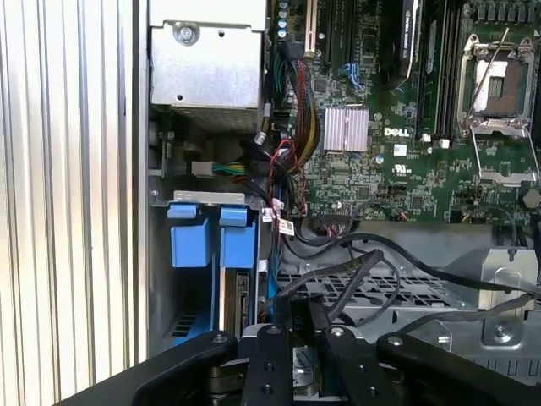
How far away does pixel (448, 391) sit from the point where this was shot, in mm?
83 mm
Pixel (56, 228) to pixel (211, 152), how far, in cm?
18.6 cm
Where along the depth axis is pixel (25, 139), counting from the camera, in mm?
341 mm
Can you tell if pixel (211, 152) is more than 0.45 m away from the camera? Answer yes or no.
No
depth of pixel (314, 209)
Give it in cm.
34.9 cm
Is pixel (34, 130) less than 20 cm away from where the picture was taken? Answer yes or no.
No
